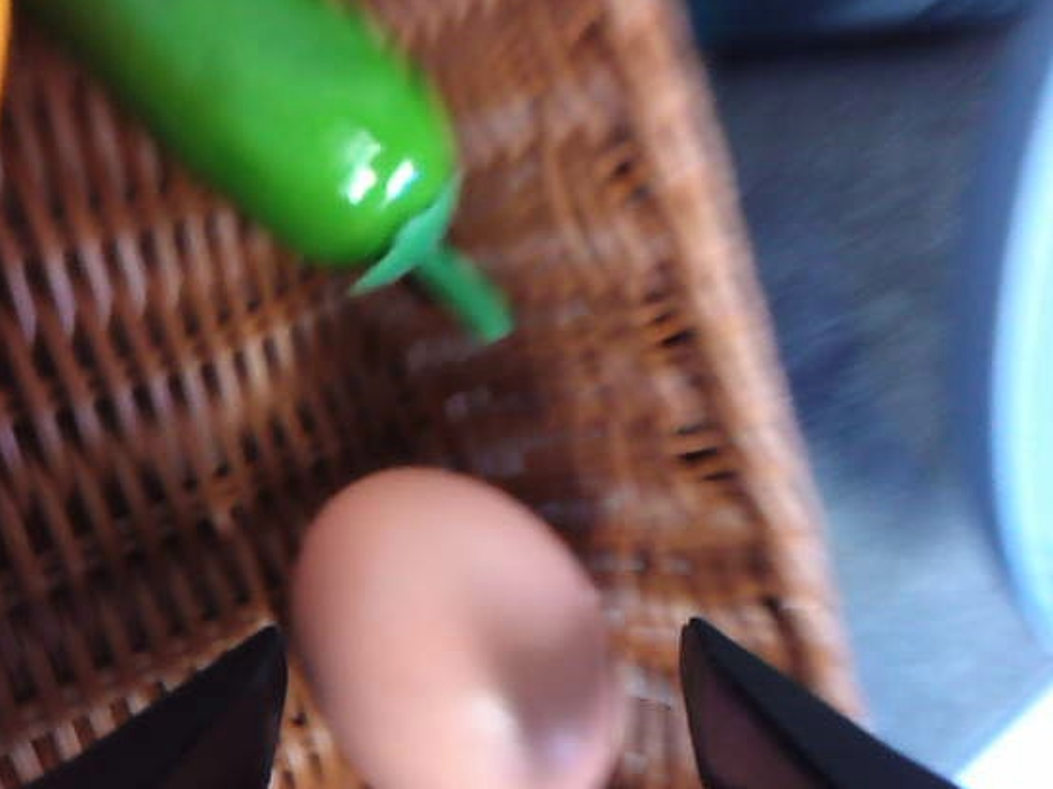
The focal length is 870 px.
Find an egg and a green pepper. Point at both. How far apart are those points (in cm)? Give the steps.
Egg: at (448, 627), depth ~ 12.1 cm
Green pepper: at (262, 79), depth ~ 10.9 cm
Offset in the image plane ~ 7.5 cm
Depth offset = 12.1 - 10.9 = 1.2 cm
Straight-line distance = sqrt(offset in the image plane**2 + depth offset**2) = sqrt(7.5**2 + 1.2**2) = 7.6 cm
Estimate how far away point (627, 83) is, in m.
0.119
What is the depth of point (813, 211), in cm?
23.0
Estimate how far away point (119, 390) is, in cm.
13.2
